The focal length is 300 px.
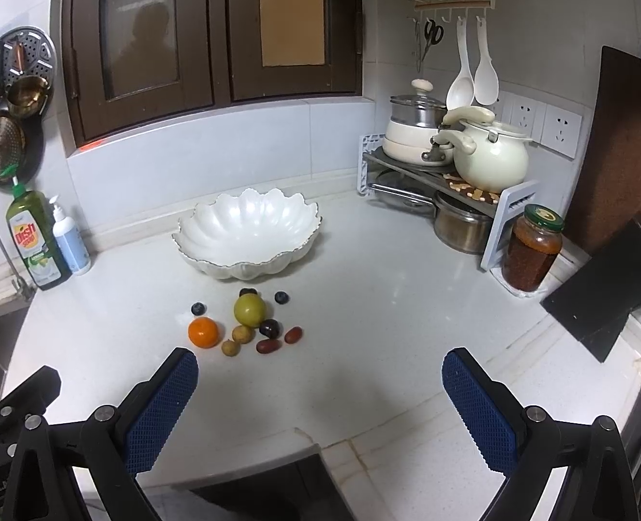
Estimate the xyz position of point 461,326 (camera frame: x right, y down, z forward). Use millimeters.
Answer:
(216, 101, 413)

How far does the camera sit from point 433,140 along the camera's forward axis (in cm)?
55.6

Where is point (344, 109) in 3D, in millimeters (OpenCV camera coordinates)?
(61, -381, 684)

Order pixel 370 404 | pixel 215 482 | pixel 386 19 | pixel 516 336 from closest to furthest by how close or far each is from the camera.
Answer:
pixel 215 482 < pixel 370 404 < pixel 516 336 < pixel 386 19

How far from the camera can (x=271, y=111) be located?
2.027ft

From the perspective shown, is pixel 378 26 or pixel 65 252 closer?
pixel 65 252

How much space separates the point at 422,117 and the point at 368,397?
542mm

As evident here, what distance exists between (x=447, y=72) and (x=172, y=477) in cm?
85.1

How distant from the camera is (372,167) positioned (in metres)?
0.738

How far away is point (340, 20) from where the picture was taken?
0.593 meters

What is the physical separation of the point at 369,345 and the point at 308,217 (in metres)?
0.295

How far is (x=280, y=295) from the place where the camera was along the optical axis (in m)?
0.462

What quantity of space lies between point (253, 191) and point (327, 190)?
8.58 inches

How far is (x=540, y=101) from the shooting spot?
0.414 meters

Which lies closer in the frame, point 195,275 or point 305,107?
point 195,275

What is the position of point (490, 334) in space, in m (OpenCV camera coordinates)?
(0.263, 0.113, 0.397)

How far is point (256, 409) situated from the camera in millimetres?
316

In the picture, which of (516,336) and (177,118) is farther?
(177,118)

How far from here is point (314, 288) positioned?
493mm

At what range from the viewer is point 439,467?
0.811 feet

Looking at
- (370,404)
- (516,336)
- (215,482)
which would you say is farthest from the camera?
(516,336)

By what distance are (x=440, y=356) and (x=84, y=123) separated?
2.824 ft

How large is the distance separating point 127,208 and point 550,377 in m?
0.889
